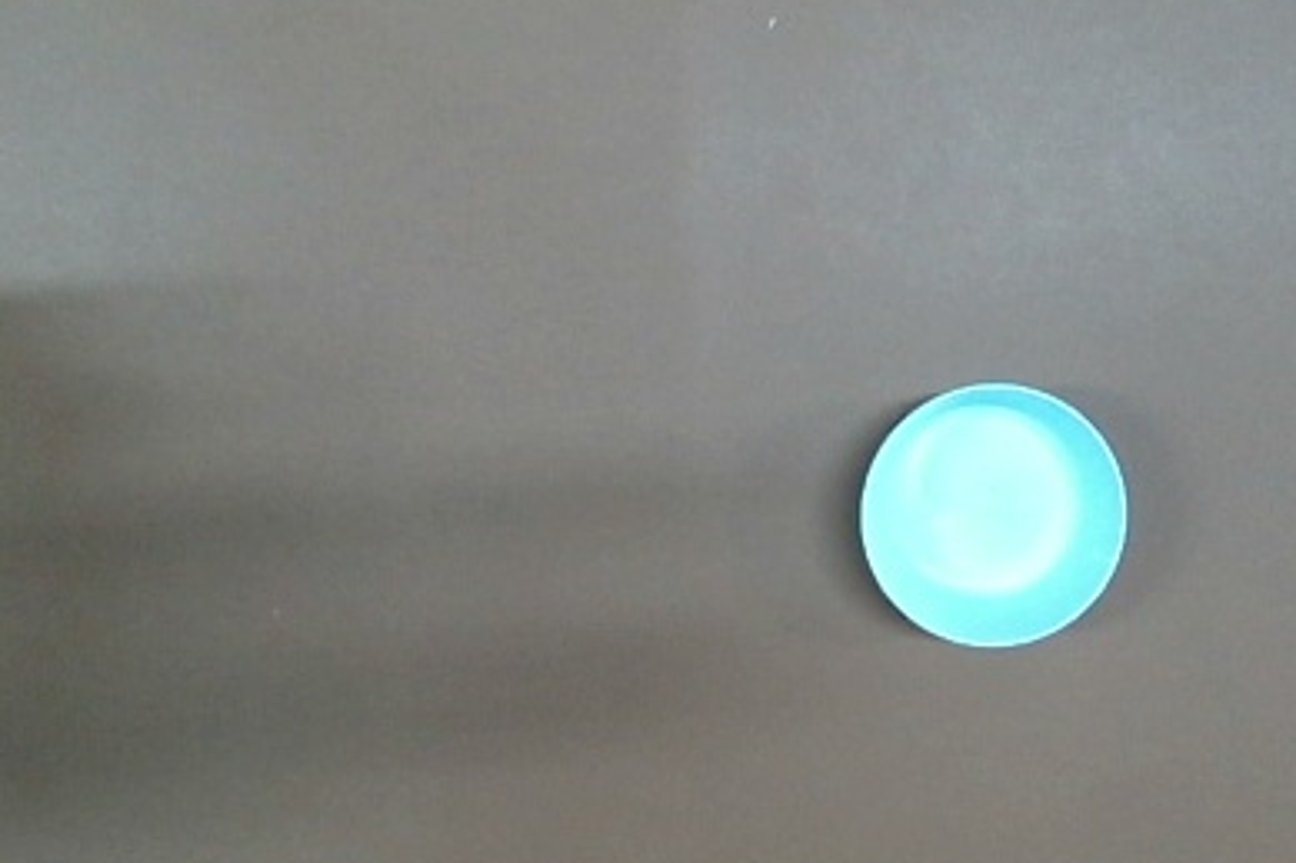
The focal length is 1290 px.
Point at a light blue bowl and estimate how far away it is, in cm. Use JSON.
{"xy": [994, 491], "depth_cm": 60.8}
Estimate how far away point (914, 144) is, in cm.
59.9
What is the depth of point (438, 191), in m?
0.602
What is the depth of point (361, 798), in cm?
63.5
